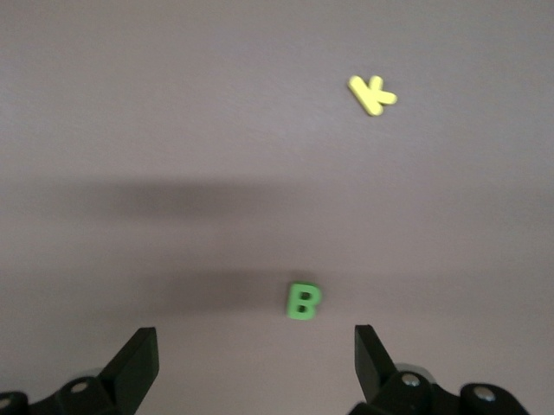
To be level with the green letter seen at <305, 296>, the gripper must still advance 11.4 centimeters.
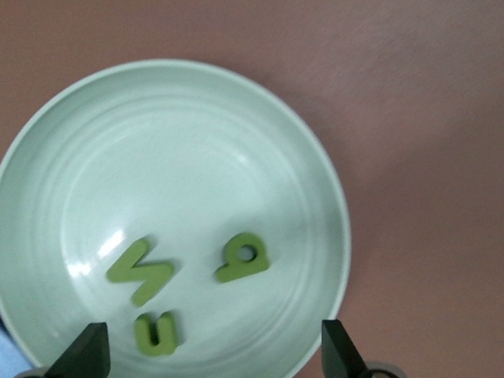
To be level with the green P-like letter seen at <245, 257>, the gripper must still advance 5.2 centimeters.
